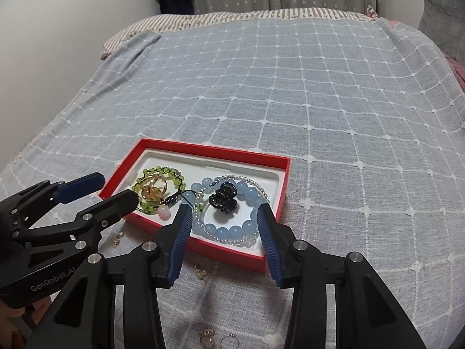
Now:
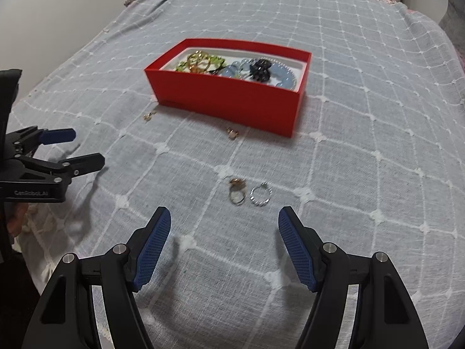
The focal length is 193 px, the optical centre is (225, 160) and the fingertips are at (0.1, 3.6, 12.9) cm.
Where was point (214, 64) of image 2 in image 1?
[173, 183]
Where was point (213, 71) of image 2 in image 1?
[172, 197]
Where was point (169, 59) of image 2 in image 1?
[125, 172]
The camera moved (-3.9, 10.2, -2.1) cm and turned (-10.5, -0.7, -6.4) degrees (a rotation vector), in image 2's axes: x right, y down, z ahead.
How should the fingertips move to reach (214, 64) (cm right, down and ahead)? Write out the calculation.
Same point in image 1: (173, 183)
Lens distortion: too large to triangulate
Estimated depth ≈ 21.5 cm
Right of the camera ≈ -1.4 cm
Down from the camera ≈ -11.7 cm
Offset = (right, down, depth) − fingertips = (-1.4, -11.7, 21.5) − (0.1, 3.6, 12.9) = (-1.5, -15.3, 8.6) cm
If I closed now, would that point be between the fingertips? no
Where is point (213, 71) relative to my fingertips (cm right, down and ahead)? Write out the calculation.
Same point in image 1: (172, 197)
Lens distortion: too large to triangulate
Estimated depth ≈ 20.9 cm
Right of the camera ≈ -1.5 cm
Down from the camera ≈ -10.3 cm
Offset = (right, down, depth) − fingertips = (-1.5, -10.3, 20.9) − (0.1, 3.6, 12.9) = (-1.6, -13.9, 8.0) cm
If I closed now, would that point be between the fingertips? no
